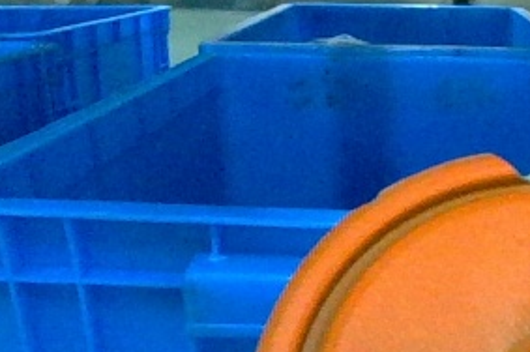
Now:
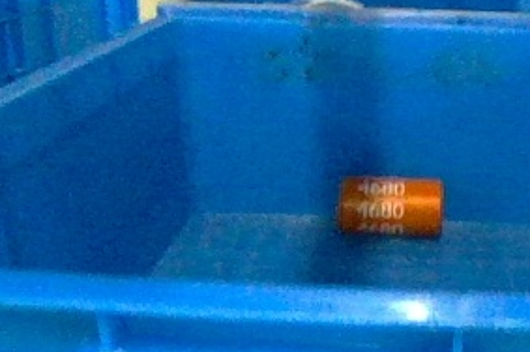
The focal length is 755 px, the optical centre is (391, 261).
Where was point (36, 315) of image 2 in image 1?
[168, 233]
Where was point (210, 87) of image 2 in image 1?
[244, 112]
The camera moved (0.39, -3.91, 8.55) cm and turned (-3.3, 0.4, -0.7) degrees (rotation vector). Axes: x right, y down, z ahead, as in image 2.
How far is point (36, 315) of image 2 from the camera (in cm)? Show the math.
Match in image 1: (168, 233)
Lens distortion: small
Without the rotation = (168, 233) rotated by (3.3, -0.4, 0.7) degrees = (162, 186)
Shift in y = 186 - 315 = -129 px
Pixels from centre = 186 - 261 = -75 px
Depth = (focal length × move down - pixels from centre × move ahead) / shift = (755 × (-3.91) - (-75) × 8.55) / (-129) = (-2952.05 - (-641.25)) / (-129) = -2310.8 / (-129) = 17.9 cm
